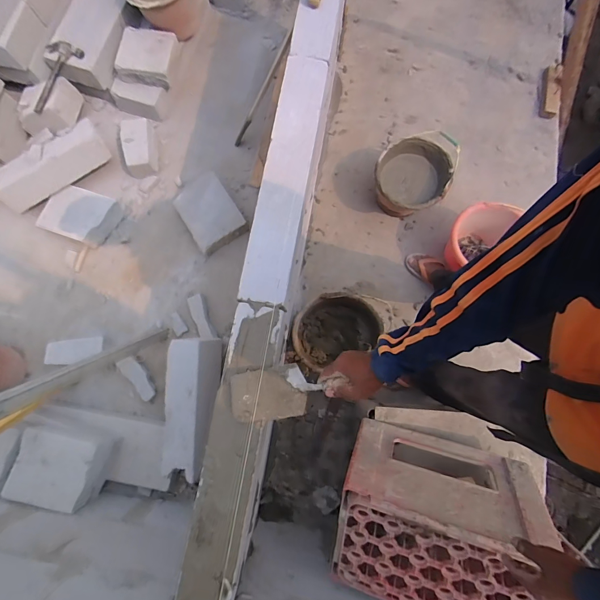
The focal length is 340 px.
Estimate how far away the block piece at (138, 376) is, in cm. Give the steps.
Endpoints: (120, 360), (153, 400)
Actual span: about 18.3 cm
Apparent span = sqrt((153 - 120)^2 + (400 - 360)^2) = 52 px
Distance = focal length * actual span / apparent span = 340 * 18.3 / 52 = 119.7 cm
